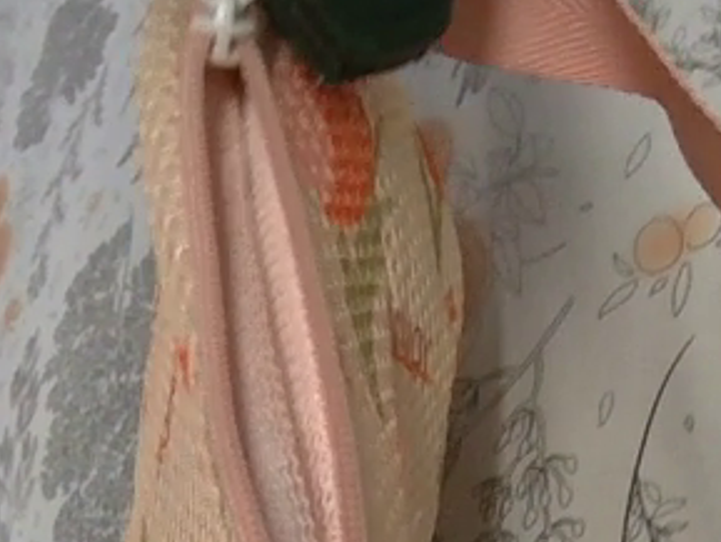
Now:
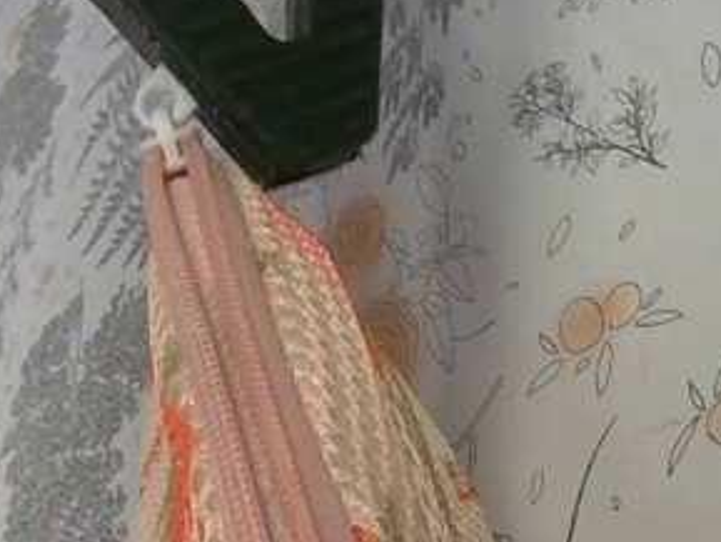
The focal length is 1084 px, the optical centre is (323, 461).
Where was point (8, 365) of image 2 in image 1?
[52, 292]
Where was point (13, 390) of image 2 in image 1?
[57, 317]
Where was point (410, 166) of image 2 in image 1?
[481, 89]
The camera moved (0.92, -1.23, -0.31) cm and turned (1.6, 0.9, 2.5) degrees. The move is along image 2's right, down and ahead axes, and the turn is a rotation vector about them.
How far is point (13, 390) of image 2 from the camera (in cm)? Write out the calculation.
Same point in image 1: (57, 317)
Lens distortion: small
With the camera's turn undone = (57, 317) rotated by (-1.6, -0.9, -2.5) degrees = (34, 359)
Shift in y = 359 - 390 = -31 px
Pixels from centre = 359 - 461 = -102 px
Depth = (focal length * move down - pixels from centre * move ahead) / shift = (1084 * (-1.23) - (-102) * (-0.31)) / (-31) = (-1333.32 - 31.62) / (-31) = -1364.94 / (-31) = 44.0 cm
